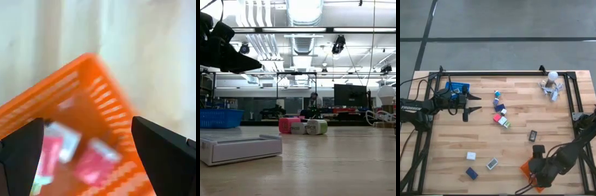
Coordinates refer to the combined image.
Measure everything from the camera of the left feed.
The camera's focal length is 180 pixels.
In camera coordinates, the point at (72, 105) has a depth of 18.3 cm.
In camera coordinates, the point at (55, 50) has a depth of 18.9 cm.
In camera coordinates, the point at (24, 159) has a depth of 7.2 cm.
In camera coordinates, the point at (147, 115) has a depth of 19.4 cm.
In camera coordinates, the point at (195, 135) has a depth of 19.8 cm.
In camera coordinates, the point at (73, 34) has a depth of 19.4 cm.
